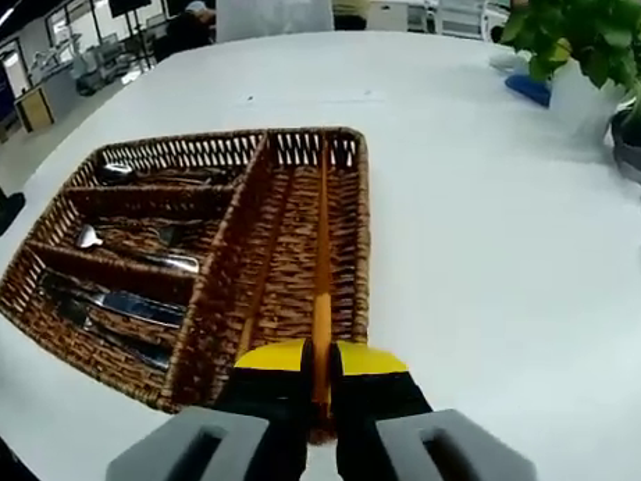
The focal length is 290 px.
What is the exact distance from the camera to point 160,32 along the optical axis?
2999mm

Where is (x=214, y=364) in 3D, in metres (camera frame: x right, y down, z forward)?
(-0.069, 0.084, 0.173)

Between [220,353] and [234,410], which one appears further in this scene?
[220,353]

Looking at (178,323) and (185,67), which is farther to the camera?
(185,67)

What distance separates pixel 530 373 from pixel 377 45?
0.836m

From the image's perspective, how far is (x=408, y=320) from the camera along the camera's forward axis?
0.191 metres

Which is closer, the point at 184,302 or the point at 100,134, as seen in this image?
the point at 184,302

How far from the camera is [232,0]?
0.796 meters

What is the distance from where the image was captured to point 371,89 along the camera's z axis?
0.448 meters

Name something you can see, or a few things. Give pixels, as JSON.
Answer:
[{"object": "wicker tray", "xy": [314, 184]}]

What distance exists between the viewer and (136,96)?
0.587 meters

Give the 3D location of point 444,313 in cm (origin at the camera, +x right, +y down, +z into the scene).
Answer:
(8.7, 5.2, 19.0)

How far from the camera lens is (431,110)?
38.7cm

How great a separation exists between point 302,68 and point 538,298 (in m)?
0.592

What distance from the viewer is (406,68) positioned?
52.7 centimetres

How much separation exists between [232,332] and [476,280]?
18.3cm

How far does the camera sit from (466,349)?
0.170 m

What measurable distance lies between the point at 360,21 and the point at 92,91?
4563mm
